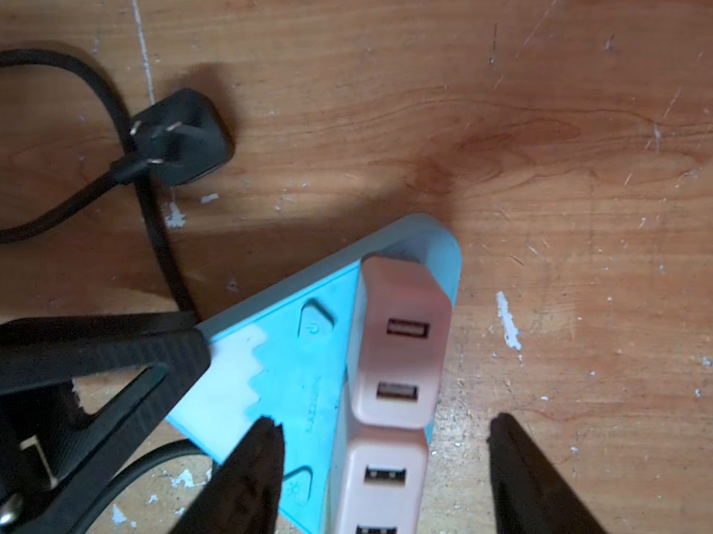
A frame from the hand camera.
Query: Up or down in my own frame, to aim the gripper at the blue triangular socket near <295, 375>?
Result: Down
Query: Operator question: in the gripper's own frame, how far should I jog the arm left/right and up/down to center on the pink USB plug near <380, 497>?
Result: 0.002 m left; 0.038 m down
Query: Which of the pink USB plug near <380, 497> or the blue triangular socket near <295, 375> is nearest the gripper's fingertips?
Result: The pink USB plug
